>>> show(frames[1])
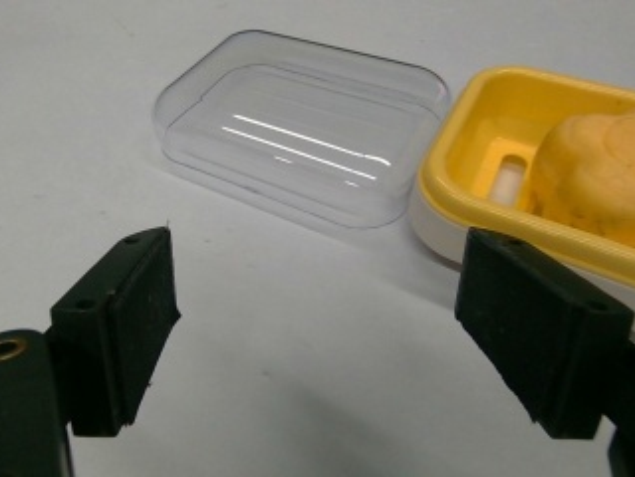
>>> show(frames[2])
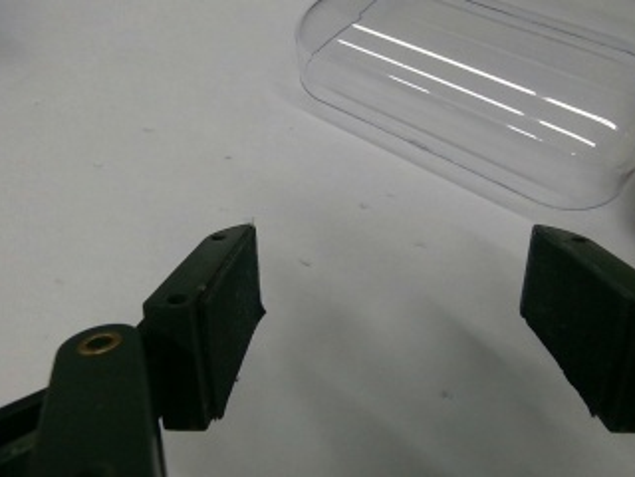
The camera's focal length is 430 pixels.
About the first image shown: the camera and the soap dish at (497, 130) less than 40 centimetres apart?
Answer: yep
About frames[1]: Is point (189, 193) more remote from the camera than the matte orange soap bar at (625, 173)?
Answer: yep
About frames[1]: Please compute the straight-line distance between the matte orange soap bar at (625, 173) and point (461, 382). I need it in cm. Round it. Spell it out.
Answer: eight centimetres
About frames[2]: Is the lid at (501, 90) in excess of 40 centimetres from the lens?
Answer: nope
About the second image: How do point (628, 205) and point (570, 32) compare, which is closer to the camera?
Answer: point (628, 205)
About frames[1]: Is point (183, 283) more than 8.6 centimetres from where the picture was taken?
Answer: yep
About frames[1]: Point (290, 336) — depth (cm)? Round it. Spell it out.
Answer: fifteen centimetres
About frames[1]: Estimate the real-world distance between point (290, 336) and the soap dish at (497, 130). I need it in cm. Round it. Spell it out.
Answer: thirteen centimetres
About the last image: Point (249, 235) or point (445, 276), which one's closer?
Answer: point (249, 235)
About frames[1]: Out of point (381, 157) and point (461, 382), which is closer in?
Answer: point (461, 382)
